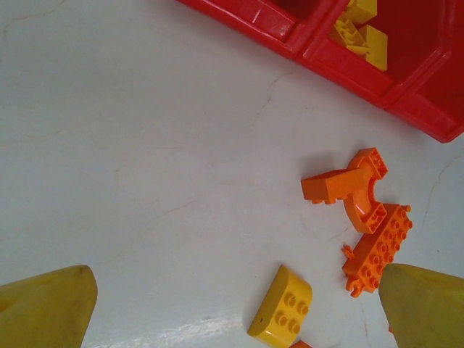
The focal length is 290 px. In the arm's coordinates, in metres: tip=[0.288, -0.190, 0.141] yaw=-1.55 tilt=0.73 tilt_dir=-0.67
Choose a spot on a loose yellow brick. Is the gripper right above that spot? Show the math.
Loose yellow brick: at (283, 313)
Where the gripper would land: (149, 238)
Gap right in the picture: about 0.099 m
Gap up in the picture: about -0.063 m
Picture right, in the arm's axes = (cos(yaw), sin(yaw)) = (cos(-1.55), sin(-1.55)) = (0.021, -1.000)
Picture up, in the arm's axes = (-sin(yaw), cos(yaw)) = (1.000, 0.021)
Move = gap right * picture right + gap up * picture up = 0.099 * (0.021, -1.000) + (-0.063) * (1.000, 0.021) = (-0.061, -0.100) m
New position = tip + move = (0.288, -0.190) + (-0.061, -0.100) = (0.227, -0.290) m
Distance to move = sqrt((-0.061)^2 + (-0.100)^2) = 0.117 m
Lined up (within 0.02 m)? 0.117 >= 0.02, so no
